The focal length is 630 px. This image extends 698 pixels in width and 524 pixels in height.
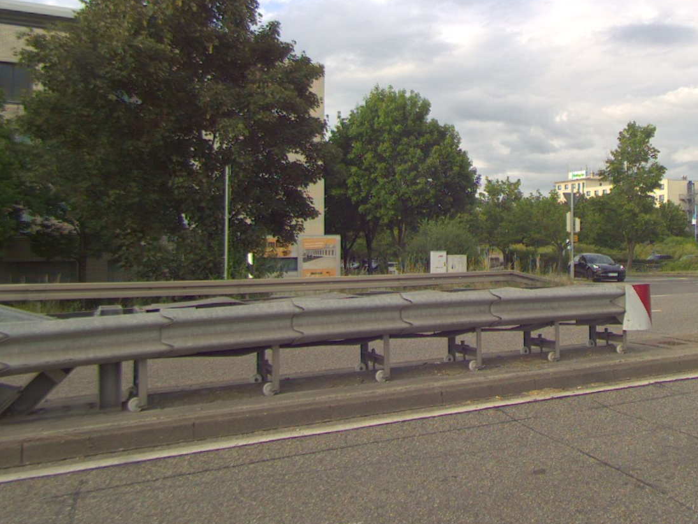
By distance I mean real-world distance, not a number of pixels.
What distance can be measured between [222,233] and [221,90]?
3292 mm

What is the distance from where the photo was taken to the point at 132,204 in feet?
56.1

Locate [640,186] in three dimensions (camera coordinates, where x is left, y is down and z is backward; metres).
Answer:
(-26.44, -6.56, -53.64)

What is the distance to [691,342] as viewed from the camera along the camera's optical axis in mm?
7180

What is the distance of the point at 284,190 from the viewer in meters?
19.1

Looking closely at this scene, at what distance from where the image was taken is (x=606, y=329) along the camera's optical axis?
6.90 meters

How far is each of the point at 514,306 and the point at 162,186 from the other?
13350mm

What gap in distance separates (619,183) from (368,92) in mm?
24844

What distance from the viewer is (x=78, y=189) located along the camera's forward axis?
53.6 ft

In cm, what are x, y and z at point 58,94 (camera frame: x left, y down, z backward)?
(700, -398, -1658)

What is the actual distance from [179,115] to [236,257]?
3807 mm

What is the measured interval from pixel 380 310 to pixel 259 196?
500 inches

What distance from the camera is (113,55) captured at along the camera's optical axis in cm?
1488

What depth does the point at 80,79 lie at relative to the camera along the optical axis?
15.6m

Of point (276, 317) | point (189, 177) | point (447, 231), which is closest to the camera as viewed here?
point (276, 317)

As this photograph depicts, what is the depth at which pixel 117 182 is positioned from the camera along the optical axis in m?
18.6

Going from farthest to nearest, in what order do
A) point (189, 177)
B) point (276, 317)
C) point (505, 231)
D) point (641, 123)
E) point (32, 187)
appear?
point (505, 231)
point (641, 123)
point (32, 187)
point (189, 177)
point (276, 317)

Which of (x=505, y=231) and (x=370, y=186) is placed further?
(x=505, y=231)

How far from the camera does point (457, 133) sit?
43496 mm

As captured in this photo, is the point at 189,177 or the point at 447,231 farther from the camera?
the point at 447,231

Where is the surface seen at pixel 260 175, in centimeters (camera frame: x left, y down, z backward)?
(237, -229, -1779)

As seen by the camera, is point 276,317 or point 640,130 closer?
point 276,317

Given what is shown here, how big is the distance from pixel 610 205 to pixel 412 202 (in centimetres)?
2158
